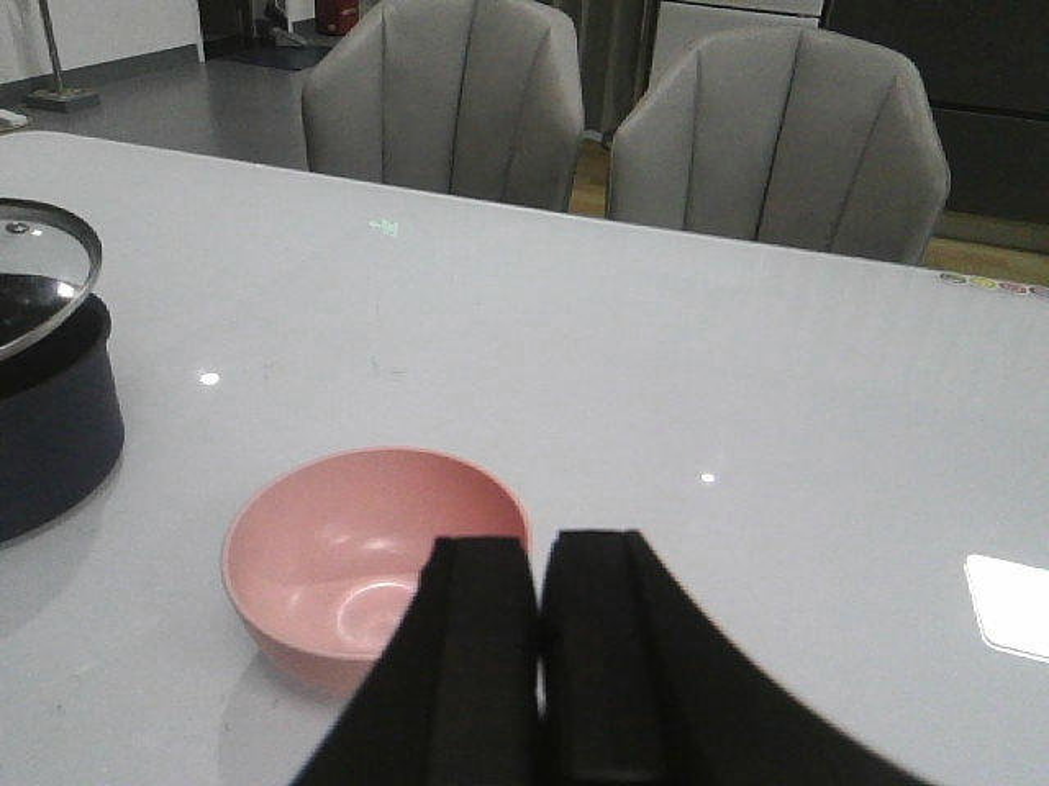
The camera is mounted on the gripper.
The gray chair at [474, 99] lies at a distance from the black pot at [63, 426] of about 112.4 centimeters.
